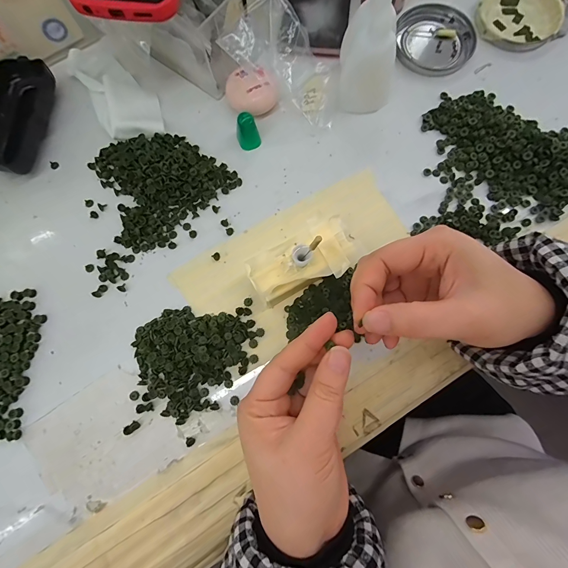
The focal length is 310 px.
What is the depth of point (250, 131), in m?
0.272
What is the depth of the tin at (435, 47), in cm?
31.3
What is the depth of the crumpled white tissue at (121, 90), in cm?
29.8
